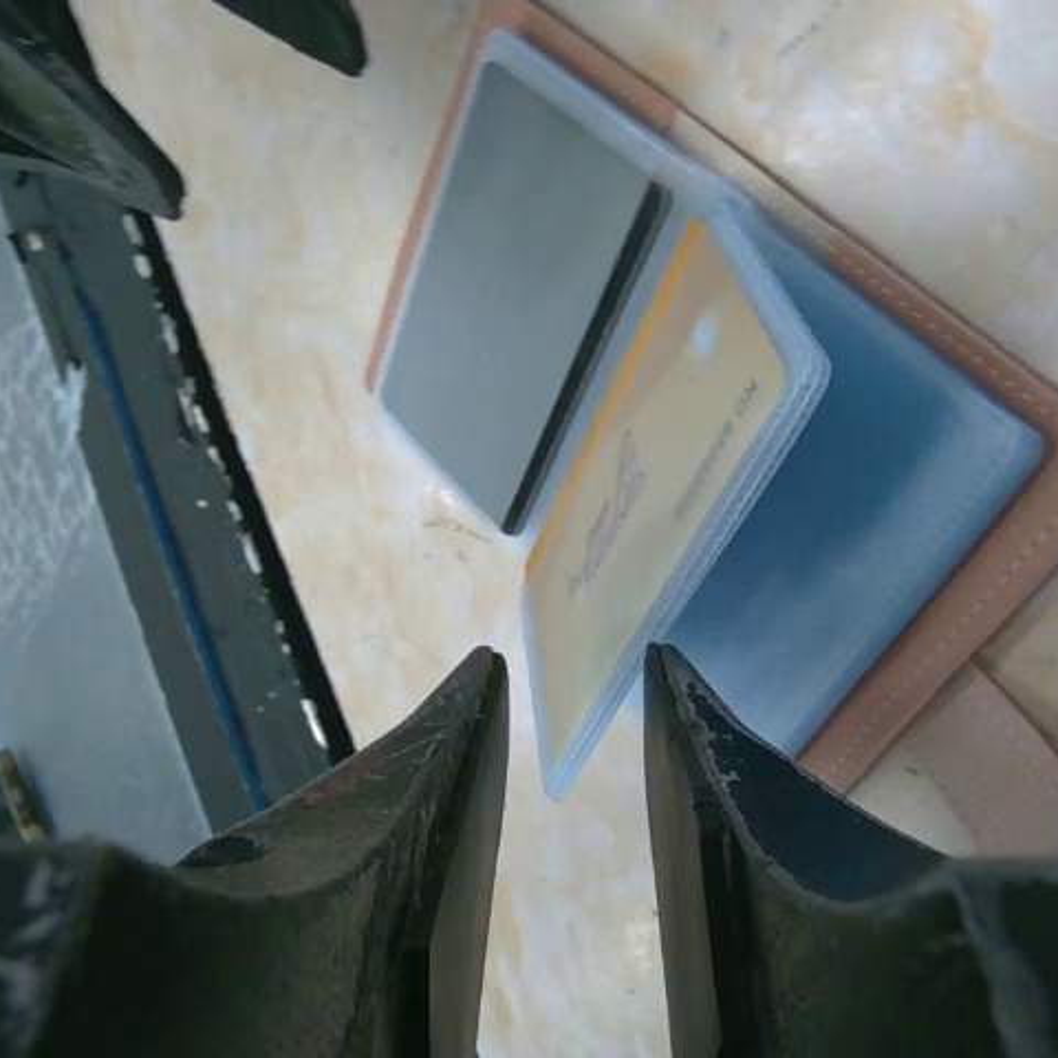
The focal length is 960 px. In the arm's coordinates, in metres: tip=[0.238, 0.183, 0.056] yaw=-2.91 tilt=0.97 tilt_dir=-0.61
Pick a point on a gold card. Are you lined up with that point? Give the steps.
Gold card: at (686, 406)
Going straight down, the gripper lands at: (600, 658)
Gap right in the image: about 0.008 m
Gap up in the image: about 0.040 m
Image right, in the arm's axes = (cos(yaw), sin(yaw)) = (cos(-2.91), sin(-2.91)) = (-0.973, -0.230)
Image up, in the arm's axes = (-sin(yaw), cos(yaw)) = (0.230, -0.973)
Move = gap right * image right + gap up * image up = 0.008 * (-0.973, -0.230) + 0.040 * (0.230, -0.973) = (0.001, -0.041) m
Goal = tip + move = (0.238, 0.183) + (0.001, -0.041) = (0.239, 0.142) m
Distance to move = sqrt(0.001^2 + (-0.041)^2) = 0.041 m
Lined up (within 0.02 m)? 0.041 >= 0.02, so no
